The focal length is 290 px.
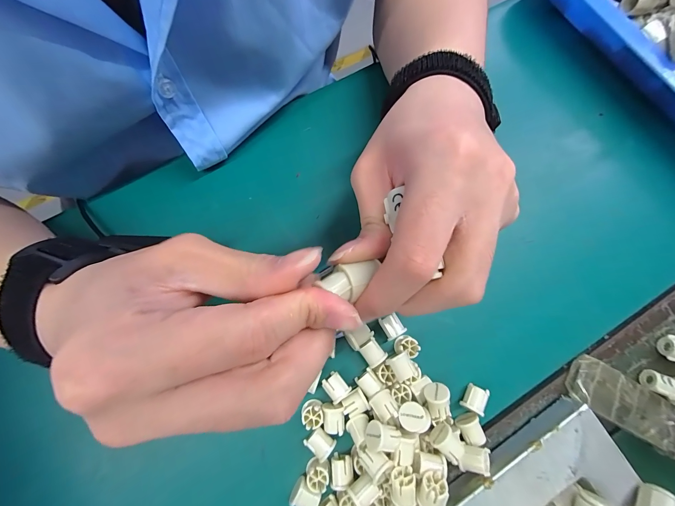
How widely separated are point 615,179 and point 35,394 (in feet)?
1.83

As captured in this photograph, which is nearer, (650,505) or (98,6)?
(98,6)

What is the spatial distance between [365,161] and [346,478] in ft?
0.64

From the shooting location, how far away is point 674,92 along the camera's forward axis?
24.3 cm

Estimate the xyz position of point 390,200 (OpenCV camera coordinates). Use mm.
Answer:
(24, -24, 134)

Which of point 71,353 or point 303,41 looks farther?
point 303,41

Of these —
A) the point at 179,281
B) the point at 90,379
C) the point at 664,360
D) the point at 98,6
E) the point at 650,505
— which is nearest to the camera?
the point at 90,379

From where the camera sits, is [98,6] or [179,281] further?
[98,6]

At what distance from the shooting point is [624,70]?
270 mm

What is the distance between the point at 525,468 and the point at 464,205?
0.18m

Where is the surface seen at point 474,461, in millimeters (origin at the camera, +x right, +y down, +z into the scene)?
(86, 131, 184)

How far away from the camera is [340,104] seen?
0.27m

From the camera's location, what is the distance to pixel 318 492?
0.18 m

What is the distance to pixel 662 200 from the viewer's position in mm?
261

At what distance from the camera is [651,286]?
9.23 inches

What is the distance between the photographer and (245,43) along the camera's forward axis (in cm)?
19.0

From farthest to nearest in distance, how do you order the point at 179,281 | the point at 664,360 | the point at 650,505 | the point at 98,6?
the point at 664,360 > the point at 650,505 > the point at 98,6 > the point at 179,281

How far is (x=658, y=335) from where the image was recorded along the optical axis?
0.23 meters

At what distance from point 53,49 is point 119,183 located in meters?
0.12

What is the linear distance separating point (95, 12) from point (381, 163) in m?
0.16

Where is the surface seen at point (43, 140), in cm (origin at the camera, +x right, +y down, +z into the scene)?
(-17.2, -6.6, 17.2)

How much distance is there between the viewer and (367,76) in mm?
272
